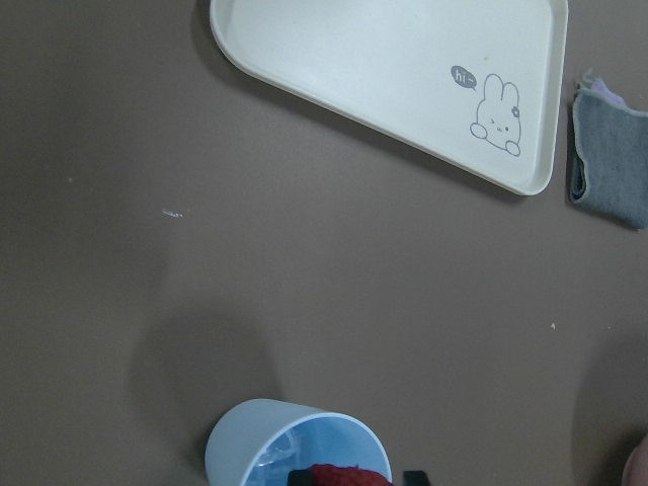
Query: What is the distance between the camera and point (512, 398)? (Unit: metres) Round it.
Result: 0.38 metres
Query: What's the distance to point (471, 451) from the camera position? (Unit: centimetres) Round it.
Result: 35 centimetres
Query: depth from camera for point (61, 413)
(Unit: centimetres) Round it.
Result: 23 centimetres
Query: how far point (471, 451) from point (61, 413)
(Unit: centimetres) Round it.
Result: 28 centimetres
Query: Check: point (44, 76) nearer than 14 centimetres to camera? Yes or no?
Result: no
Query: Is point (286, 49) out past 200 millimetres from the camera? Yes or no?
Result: yes
